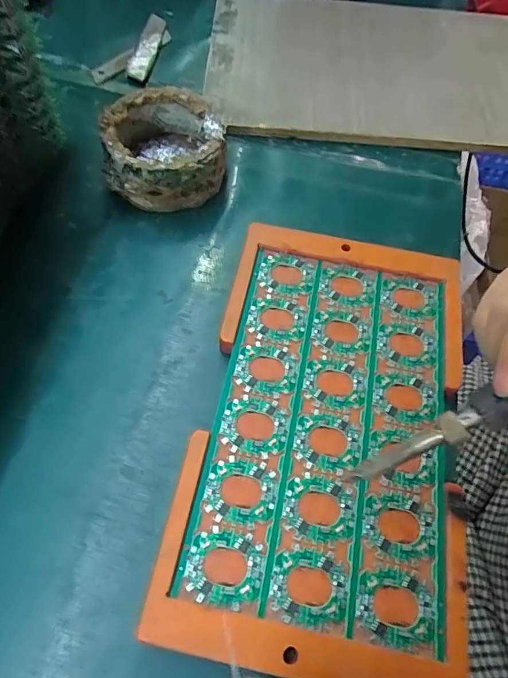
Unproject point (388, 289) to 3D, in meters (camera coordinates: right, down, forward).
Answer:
(0.085, -0.031, 0.289)

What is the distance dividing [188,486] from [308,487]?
0.060 metres

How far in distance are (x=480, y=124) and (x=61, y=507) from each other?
407 millimetres

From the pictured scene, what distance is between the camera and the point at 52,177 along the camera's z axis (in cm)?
32.2

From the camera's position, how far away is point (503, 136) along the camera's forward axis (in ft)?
1.208

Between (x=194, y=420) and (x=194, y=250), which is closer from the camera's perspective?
(x=194, y=420)

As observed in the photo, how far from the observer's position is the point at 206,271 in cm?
30.3

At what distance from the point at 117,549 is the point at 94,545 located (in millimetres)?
11

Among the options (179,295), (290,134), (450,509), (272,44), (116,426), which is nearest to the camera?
(450,509)

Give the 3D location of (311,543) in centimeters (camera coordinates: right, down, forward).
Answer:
(2.7, 9.7, 21.6)

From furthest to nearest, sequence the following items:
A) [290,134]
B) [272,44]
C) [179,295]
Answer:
[272,44], [290,134], [179,295]

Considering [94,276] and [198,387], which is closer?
[198,387]

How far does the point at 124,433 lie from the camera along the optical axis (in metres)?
0.248

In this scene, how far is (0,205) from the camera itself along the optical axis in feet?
0.936

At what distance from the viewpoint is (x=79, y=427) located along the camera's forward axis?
24.8cm

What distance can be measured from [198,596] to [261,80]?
0.382 metres

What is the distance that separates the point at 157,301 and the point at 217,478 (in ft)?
0.392

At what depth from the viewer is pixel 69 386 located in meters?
0.258

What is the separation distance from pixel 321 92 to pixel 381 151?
73 mm

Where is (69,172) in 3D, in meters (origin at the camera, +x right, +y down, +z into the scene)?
(-0.135, -0.122, 0.333)

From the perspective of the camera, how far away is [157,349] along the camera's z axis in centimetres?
27.4

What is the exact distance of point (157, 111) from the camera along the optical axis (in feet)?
1.121

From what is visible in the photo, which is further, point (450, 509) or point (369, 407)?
point (369, 407)
